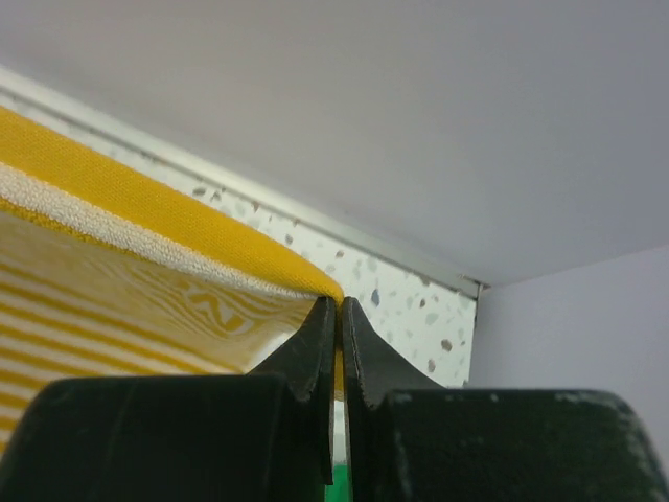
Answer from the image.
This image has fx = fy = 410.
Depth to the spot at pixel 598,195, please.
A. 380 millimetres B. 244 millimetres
A
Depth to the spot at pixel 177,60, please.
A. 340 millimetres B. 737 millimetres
A
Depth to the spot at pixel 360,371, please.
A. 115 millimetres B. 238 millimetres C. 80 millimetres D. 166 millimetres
C
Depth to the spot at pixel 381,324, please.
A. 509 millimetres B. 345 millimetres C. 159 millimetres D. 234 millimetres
A
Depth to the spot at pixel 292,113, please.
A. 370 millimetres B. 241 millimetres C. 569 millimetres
A
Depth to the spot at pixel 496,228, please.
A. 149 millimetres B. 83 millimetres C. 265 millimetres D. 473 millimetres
D
